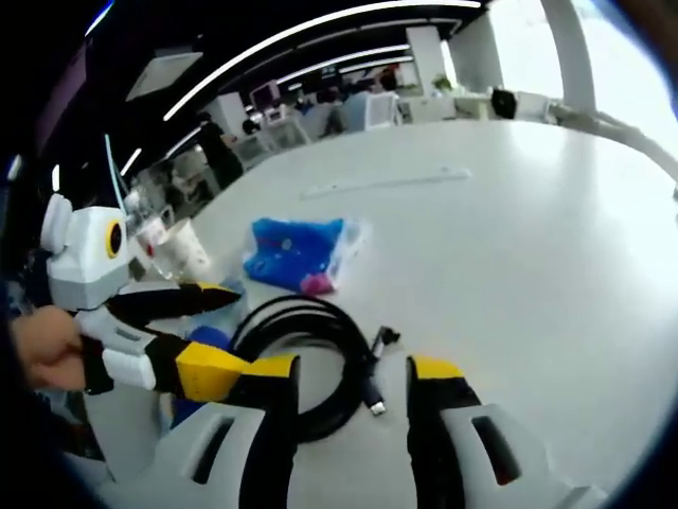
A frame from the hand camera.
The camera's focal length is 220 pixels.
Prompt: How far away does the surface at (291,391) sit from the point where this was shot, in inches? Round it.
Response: 3 in

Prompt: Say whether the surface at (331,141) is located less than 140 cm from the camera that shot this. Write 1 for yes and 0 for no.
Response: 1

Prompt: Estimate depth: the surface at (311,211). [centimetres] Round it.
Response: 34 cm

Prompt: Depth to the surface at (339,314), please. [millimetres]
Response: 159 mm

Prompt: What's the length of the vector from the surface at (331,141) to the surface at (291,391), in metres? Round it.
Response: 0.88 m

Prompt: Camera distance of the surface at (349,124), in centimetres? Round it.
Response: 180 cm

